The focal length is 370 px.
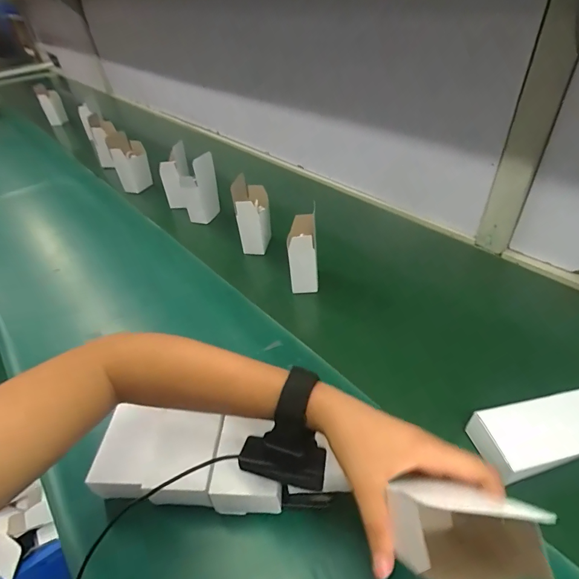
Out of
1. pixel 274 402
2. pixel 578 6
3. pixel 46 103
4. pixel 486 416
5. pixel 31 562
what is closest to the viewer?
pixel 274 402

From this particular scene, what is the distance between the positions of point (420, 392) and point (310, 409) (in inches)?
12.09

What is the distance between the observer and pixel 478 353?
524mm

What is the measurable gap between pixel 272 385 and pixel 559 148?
549mm

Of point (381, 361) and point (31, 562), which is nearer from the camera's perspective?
point (381, 361)

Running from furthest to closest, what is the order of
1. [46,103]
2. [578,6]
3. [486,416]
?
[46,103]
[578,6]
[486,416]

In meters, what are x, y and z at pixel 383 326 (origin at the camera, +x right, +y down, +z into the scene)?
(0.136, 0.054, 0.537)

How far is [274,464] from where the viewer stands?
0.29 m

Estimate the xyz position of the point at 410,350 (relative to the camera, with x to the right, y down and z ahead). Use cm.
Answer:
(17.4, 8.9, 53.5)

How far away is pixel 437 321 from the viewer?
0.53m

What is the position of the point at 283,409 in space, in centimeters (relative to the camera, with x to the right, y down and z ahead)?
(-0.5, 9.6, 29.6)

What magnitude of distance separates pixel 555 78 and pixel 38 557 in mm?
1162

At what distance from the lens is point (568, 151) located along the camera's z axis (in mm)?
527

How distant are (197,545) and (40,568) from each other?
547 mm

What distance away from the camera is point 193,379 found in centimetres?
30.6

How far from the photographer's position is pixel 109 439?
1.299ft

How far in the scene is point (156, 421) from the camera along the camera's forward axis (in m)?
0.41

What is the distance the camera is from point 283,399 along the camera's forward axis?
295 millimetres

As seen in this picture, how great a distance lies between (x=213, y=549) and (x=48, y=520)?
0.53 meters

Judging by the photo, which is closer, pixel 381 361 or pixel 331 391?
pixel 331 391

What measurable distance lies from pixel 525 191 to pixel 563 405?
36.4 cm

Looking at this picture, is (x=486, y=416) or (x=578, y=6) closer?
(x=486, y=416)

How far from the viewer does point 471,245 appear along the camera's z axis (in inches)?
27.54
